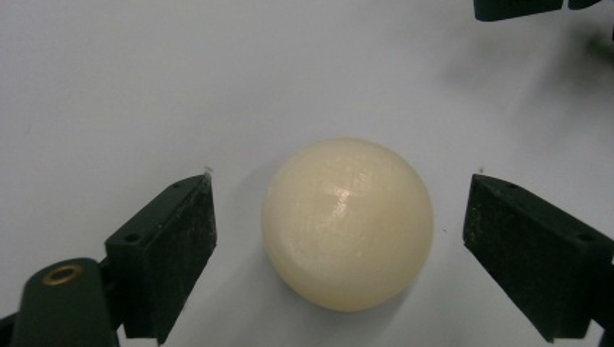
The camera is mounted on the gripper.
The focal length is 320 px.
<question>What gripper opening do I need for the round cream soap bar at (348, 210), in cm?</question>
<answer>Approx. 6.3 cm</answer>
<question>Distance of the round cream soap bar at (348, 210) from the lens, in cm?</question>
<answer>Approx. 11.4 cm</answer>
